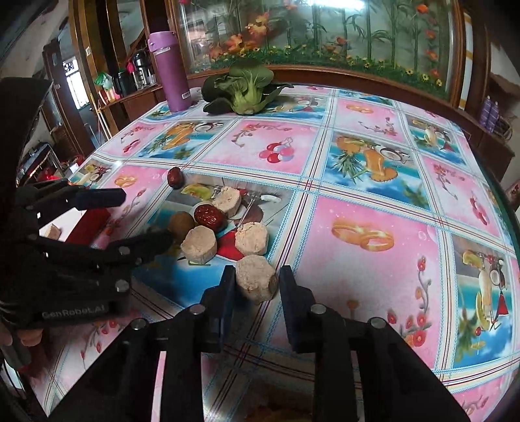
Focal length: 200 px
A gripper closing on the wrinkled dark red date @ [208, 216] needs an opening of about 16 mm.
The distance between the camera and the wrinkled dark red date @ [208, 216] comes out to 149 mm.
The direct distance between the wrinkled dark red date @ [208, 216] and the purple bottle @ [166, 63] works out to 414 mm.
